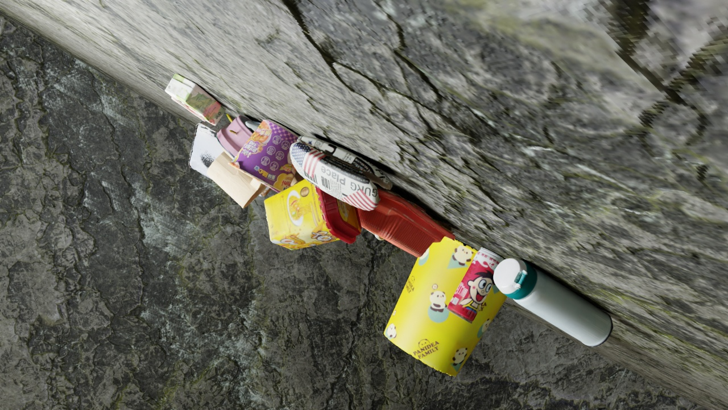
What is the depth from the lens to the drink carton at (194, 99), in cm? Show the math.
Edges: (169, 81), (220, 118)
Actual size across the view: about 11.9 cm
Size in the image = sqrt((220 - 169)^2 + (118 - 81)^2) = 63 px
Focal length: about 520 px
Depth = focal length * actual size / size in the image = 520 * 11.9 / 63 = 98.2 cm
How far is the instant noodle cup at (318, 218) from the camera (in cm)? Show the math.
Edges: (266, 214), (357, 215)
Actual size across the view: about 14.6 cm
Size in the image = sqrt((357 - 266)^2 + (215 - 214)^2) = 91 px
Depth = focal length * actual size / size in the image = 520 * 14.6 / 91 = 83.4 cm
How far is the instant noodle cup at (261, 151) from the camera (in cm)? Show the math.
Edges: (240, 149), (294, 183)
Actual size across the view: about 10.6 cm
Size in the image = sqrt((294 - 240)^2 + (183 - 149)^2) = 64 px
Depth = focal length * actual size / size in the image = 520 * 10.6 / 64 = 86.1 cm
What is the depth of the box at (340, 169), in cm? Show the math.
Edges: (290, 147), (379, 197)
Actual size across the view: about 14.3 cm
Size in the image = sqrt((379 - 290)^2 + (197 - 147)^2) = 102 px
Depth = focal length * actual size / size in the image = 520 * 14.3 / 102 = 72.9 cm
